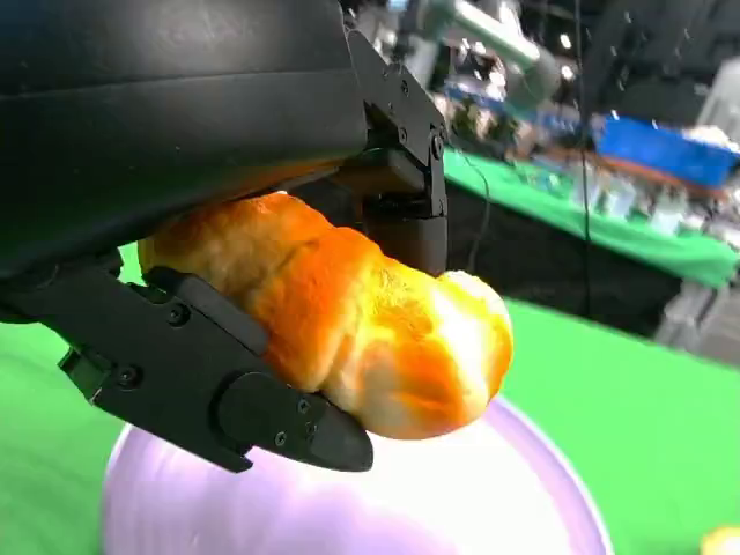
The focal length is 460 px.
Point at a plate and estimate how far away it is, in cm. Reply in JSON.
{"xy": [509, 496], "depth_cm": 21.0}
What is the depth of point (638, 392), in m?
0.376
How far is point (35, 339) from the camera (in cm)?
24.2
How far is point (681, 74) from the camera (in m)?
1.867
